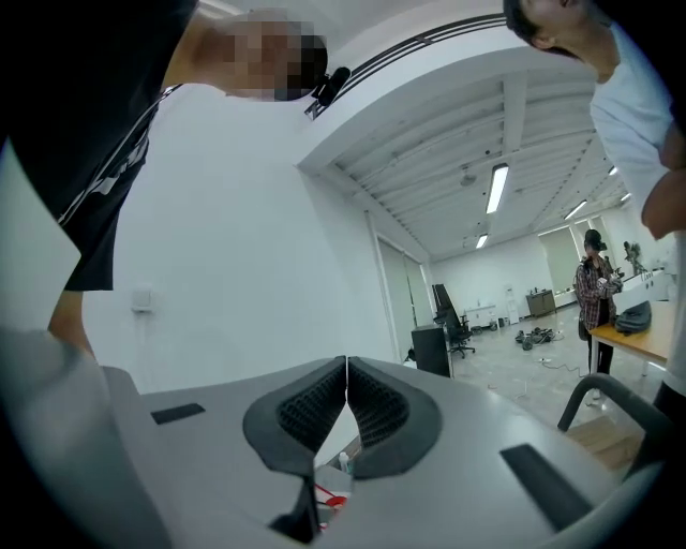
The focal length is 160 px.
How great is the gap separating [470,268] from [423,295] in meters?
1.79

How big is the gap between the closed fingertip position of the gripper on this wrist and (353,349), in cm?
121.4

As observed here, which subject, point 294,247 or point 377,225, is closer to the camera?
point 294,247

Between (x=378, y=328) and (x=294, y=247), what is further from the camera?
(x=378, y=328)

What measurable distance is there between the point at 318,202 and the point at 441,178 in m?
1.72

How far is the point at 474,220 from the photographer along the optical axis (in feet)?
9.64

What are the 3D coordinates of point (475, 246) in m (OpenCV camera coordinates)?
(3.922, -0.964, 4.154)

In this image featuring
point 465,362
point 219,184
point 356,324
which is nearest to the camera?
point 219,184

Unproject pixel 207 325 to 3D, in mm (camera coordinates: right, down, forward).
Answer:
(-579, 199, 531)

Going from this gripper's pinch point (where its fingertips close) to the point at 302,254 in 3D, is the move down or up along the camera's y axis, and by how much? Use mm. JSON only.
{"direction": "up", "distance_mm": 205}

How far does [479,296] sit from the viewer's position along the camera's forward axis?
13.478 feet

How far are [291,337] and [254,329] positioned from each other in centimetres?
21.0

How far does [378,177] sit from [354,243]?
0.94 meters

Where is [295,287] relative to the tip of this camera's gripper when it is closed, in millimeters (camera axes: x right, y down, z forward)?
(-306, 10, 837)

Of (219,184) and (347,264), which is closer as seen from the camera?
(219,184)

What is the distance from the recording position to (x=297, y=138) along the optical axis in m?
1.28

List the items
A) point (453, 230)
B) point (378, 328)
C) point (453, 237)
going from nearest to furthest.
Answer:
point (378, 328), point (453, 230), point (453, 237)

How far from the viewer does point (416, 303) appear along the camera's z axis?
142.79 inches

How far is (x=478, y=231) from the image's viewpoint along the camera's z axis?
3.50 m

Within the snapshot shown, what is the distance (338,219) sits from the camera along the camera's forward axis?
150.7 centimetres

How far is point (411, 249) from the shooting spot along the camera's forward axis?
12.610ft

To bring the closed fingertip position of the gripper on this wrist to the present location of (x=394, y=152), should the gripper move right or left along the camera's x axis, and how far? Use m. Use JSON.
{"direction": "right", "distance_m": 0.510}

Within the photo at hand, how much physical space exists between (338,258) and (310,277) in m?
0.37

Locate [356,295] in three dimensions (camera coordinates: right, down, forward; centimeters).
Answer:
(8.1, 16.1, 143.1)

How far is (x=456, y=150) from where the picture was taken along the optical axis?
1.34m

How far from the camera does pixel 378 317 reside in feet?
5.44

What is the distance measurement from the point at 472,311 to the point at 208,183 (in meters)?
6.01
